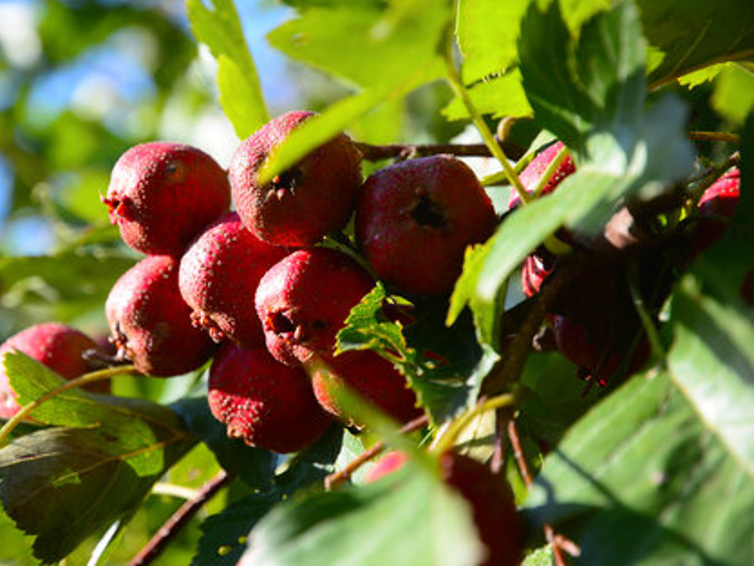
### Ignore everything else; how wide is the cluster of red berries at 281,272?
6.7cm

